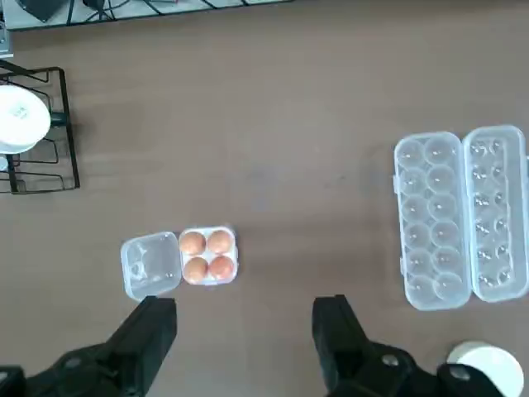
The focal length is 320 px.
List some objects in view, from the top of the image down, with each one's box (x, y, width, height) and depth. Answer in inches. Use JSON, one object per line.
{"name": "black wire rack", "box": [0, 60, 80, 134], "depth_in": 24.1}
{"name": "white round lid", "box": [0, 85, 50, 61], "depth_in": 19.0}
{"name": "clear plastic egg tray", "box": [394, 126, 134, 184], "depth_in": 21.6}
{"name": "clear plastic egg tray", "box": [180, 226, 59, 60], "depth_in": 22.7}
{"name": "brown egg", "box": [207, 230, 26, 24], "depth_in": 22.3}
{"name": "brown egg", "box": [179, 232, 27, 23], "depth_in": 21.8}
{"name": "brown egg", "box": [209, 256, 25, 24], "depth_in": 21.9}
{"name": "brown egg", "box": [183, 257, 24, 28], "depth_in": 22.0}
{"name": "white round lid", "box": [447, 342, 77, 55], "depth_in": 22.1}

